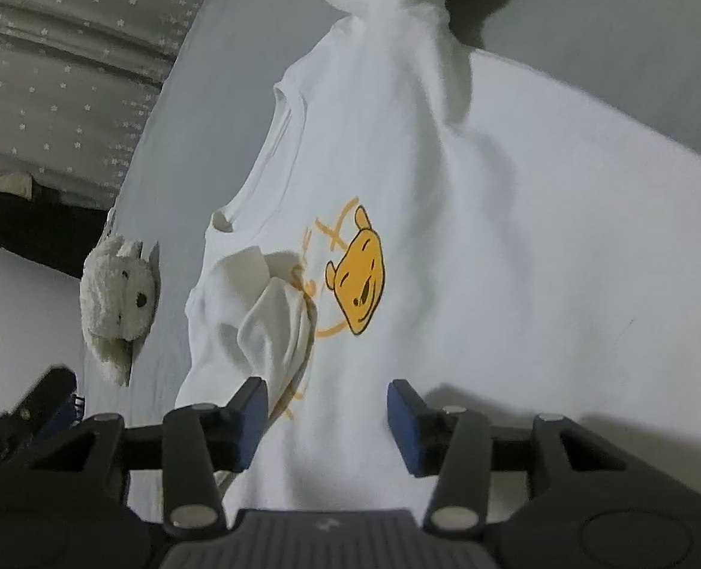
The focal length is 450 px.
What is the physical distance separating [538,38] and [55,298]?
255.8 centimetres

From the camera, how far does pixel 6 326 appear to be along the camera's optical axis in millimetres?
1787

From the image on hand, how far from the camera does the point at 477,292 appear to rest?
0.534ft

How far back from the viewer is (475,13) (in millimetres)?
195

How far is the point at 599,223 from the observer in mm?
127

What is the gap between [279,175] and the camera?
0.32 m

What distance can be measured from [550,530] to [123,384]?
0.75 metres

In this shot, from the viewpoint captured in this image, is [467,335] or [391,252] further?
[391,252]

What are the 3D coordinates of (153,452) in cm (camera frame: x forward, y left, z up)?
(9.2, 4.6, -4.0)

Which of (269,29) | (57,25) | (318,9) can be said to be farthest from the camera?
(57,25)

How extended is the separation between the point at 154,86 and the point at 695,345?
2.38 m

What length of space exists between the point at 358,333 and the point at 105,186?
8.284 ft

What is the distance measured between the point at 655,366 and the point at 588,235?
1.88 inches

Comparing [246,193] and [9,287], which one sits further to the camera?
[9,287]

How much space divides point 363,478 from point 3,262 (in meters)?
2.64

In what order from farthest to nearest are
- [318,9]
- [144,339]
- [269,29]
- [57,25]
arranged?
[57,25], [144,339], [269,29], [318,9]

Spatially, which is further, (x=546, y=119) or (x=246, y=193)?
(x=246, y=193)

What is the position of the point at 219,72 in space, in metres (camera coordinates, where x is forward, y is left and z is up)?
(0.602, 0.196, 0.321)

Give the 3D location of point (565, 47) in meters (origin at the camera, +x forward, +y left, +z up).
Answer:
(0.149, -0.089, 0.096)

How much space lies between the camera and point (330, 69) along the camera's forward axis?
285mm

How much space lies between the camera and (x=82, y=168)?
2108 millimetres

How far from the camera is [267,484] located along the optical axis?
24.5cm

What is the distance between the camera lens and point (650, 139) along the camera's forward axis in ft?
0.37
